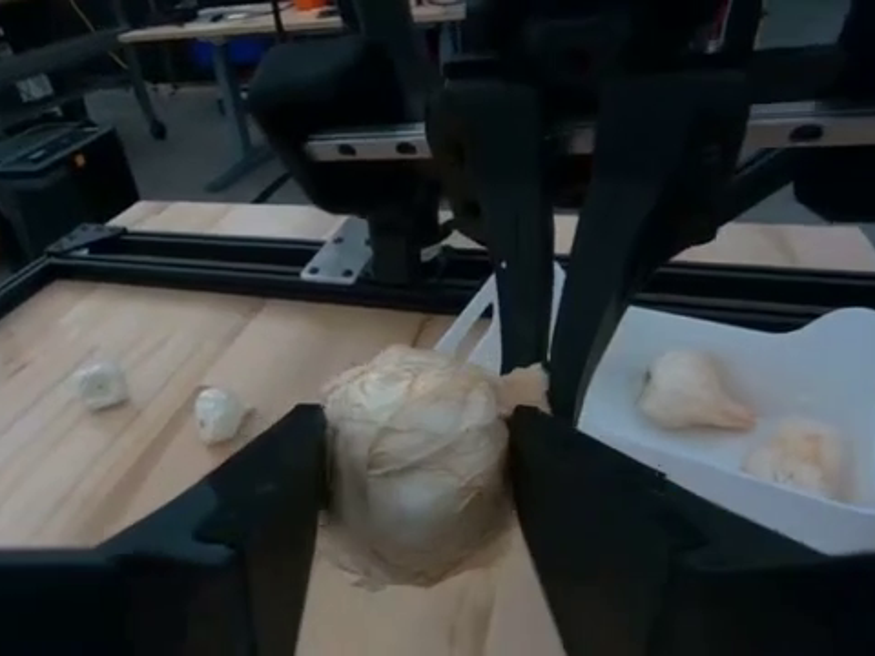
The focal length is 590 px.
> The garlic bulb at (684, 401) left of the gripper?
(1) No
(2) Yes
(1)
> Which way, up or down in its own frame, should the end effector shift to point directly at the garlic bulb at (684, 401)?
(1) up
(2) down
(2)
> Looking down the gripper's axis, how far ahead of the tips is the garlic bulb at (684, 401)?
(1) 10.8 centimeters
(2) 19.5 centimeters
(2)
